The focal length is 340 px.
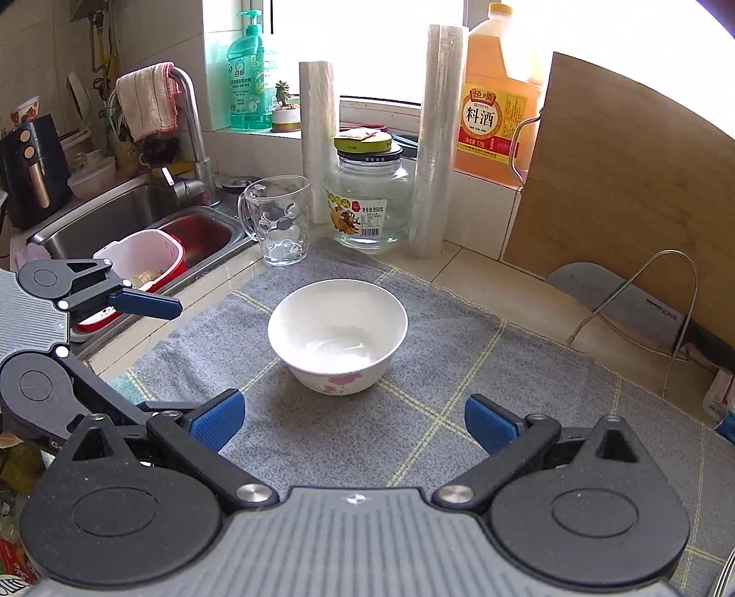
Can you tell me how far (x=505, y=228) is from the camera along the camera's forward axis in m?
0.417

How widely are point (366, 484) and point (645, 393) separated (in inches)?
12.54

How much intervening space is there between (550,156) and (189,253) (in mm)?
542

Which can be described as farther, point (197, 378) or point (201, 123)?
point (201, 123)

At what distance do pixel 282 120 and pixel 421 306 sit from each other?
18.91 inches

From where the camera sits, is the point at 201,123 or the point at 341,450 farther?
the point at 201,123

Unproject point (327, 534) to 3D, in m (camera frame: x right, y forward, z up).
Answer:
(-0.004, 0.043, -0.032)

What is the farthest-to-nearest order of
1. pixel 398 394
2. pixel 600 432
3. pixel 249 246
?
1. pixel 249 246
2. pixel 398 394
3. pixel 600 432

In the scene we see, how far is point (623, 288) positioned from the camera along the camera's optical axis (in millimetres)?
273

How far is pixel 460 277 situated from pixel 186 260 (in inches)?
16.64

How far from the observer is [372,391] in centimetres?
28.7

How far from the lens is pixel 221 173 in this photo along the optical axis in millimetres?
732

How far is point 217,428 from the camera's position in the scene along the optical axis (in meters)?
0.108

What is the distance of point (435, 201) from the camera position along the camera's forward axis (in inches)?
15.67

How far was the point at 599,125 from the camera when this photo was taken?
0.244 m

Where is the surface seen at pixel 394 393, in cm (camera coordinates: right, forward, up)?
(3.3, 28.7, -6.6)

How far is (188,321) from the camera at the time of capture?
0.349 meters

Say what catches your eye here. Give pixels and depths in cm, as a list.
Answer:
- grey mat [528,367]: 30.7 cm
